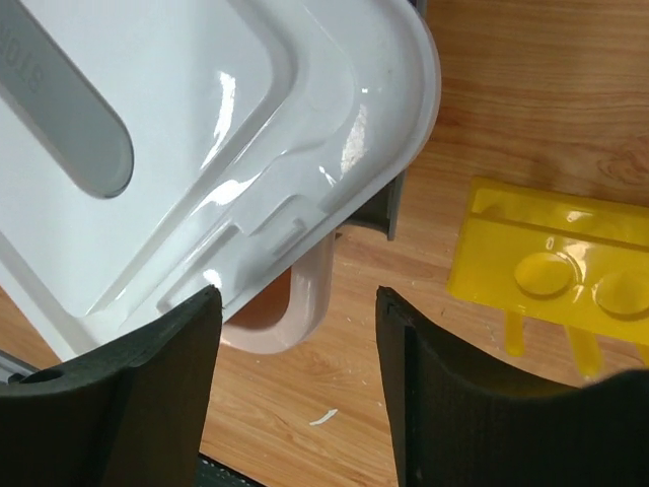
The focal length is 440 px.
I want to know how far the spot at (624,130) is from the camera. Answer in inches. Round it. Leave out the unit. 9
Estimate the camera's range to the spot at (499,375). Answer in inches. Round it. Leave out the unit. 3
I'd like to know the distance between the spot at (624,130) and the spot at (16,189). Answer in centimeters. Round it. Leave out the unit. 30
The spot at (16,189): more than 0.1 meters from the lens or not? yes
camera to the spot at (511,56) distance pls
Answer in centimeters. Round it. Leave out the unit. 24
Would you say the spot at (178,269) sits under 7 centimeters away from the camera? no
